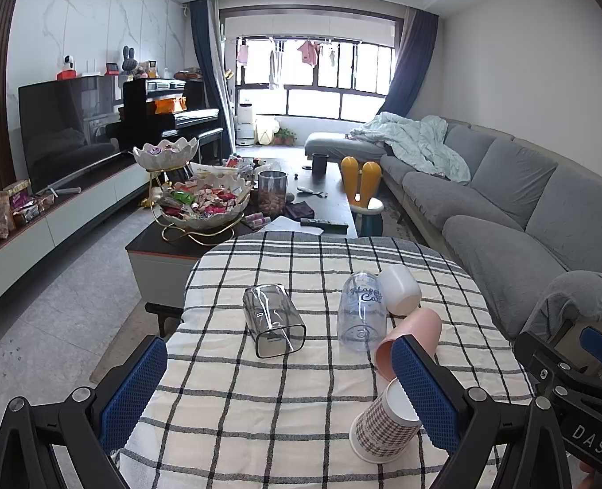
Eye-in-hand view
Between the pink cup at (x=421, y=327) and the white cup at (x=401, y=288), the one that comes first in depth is the pink cup.
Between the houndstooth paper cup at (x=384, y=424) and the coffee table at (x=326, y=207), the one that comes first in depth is the houndstooth paper cup.
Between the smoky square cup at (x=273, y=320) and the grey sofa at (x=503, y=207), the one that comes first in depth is the smoky square cup.
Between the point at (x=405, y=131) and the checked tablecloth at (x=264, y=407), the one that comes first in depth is the checked tablecloth at (x=264, y=407).
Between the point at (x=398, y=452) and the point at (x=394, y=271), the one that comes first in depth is the point at (x=398, y=452).
